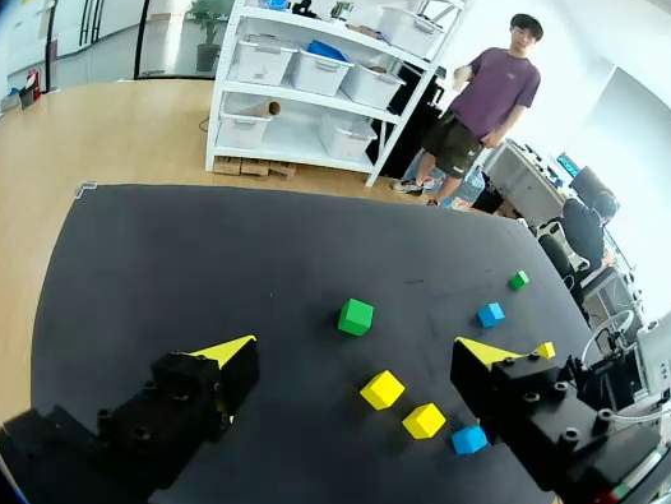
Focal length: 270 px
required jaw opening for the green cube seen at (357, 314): 3.5 cm
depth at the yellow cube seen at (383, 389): 24.5 cm
